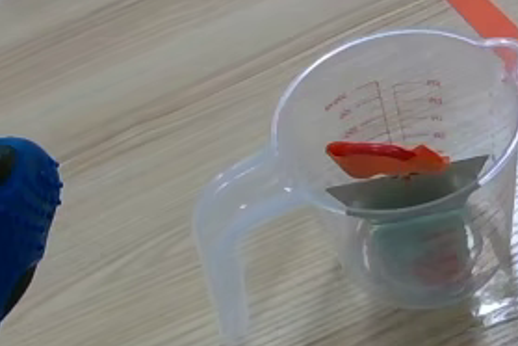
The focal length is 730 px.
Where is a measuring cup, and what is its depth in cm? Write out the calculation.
Pixel: (420, 239)
Opposite edges: (197, 206), (517, 152)
Size in the image = sqrt((517 - 197)**2 + (206 - 152)**2) = 325 px
Physical size ~ 11.7 cm
Depth = focal length * physical size / size in the image = 730 * 11.7 / 325 = 26.3 cm
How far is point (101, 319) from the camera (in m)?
0.345
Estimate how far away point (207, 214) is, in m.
0.272
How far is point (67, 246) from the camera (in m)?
0.384
